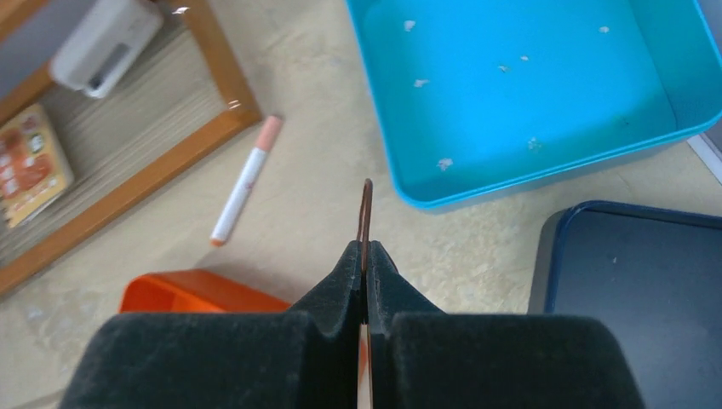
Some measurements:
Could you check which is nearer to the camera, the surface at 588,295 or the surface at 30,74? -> the surface at 588,295
